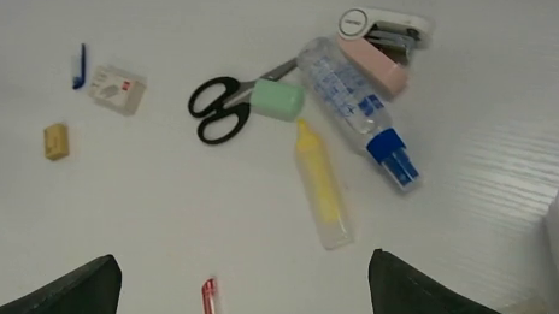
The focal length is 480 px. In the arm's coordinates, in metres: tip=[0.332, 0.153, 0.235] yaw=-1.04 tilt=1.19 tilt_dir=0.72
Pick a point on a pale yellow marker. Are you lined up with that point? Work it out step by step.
Pale yellow marker: at (312, 159)
Spot straight below the gripper: (381, 300)
Error right in the picture ≈ -0.039 m
Error up in the picture ≈ 0.102 m
Picture right, in the arm's axes = (cos(yaw), sin(yaw)) = (cos(-1.04), sin(-1.04)) = (0.506, -0.862)
Picture up, in the arm's axes = (-sin(yaw), cos(yaw)) = (0.862, 0.506)
Move = error right * picture right + error up * picture up = -0.039 * (0.506, -0.862) + 0.102 * (0.862, 0.506) = (0.068, 0.085) m
Target = tip + move = (0.332, 0.153) + (0.068, 0.085) = (0.400, 0.238) m
Length of the move = sqrt(0.068^2 + 0.085^2) = 0.109 m
Lined up (within 0.02 m)? 0.109 >= 0.02, so no
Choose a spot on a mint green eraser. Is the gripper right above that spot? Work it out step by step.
Mint green eraser: at (275, 99)
Spot straight below the gripper: (381, 300)
Error right in the picture ≈ -0.063 m
Error up in the picture ≈ 0.153 m
Picture right, in the arm's axes = (cos(yaw), sin(yaw)) = (cos(-1.04), sin(-1.04)) = (0.506, -0.862)
Picture up, in the arm's axes = (-sin(yaw), cos(yaw)) = (0.862, 0.506)
Move = error right * picture right + error up * picture up = -0.063 * (0.506, -0.862) + 0.153 * (0.862, 0.506) = (0.100, 0.132) m
Target = tip + move = (0.332, 0.153) + (0.100, 0.132) = (0.432, 0.285) m
Length of the move = sqrt(0.100^2 + 0.132^2) = 0.166 m
Lined up (within 0.02 m)? 0.166 >= 0.02, so no
